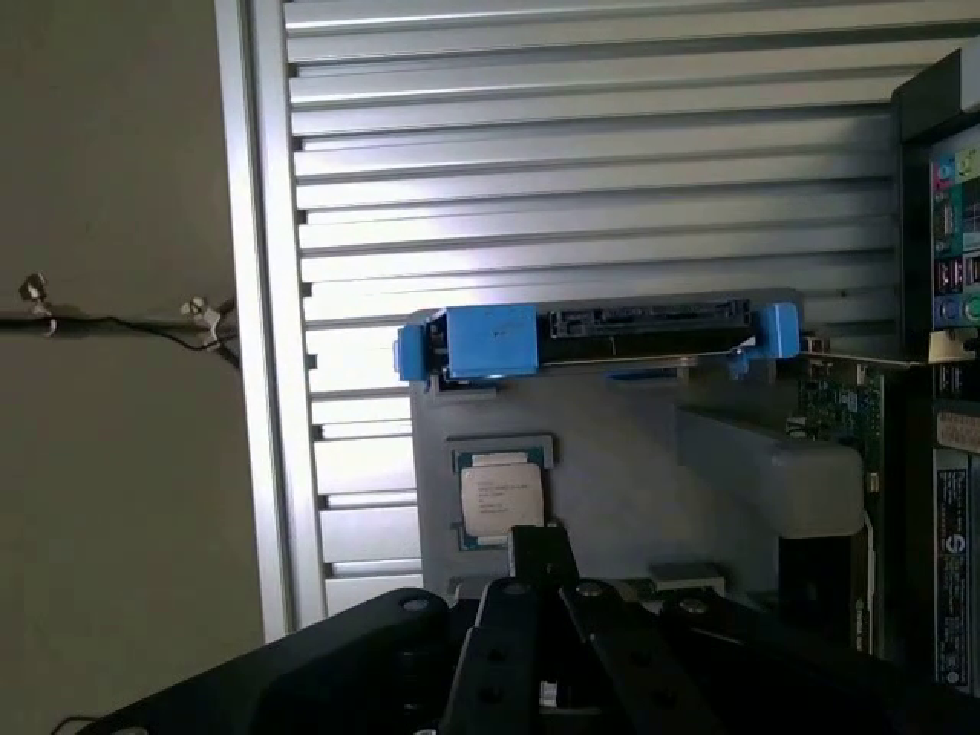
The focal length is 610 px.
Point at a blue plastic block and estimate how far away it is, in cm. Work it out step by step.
Pixel: (492, 337)
Edges: (448, 343), (536, 340)
Size in the image = √((536 − 448)² + (343 − 340)²) = 88 px
Physical size ≈ 2.5 cm
Depth = focal length × physical size / size in the image = 610 × 2.5 / 88 = 17.3 cm
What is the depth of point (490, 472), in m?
0.31
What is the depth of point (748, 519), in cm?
32.5
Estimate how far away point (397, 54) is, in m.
0.32
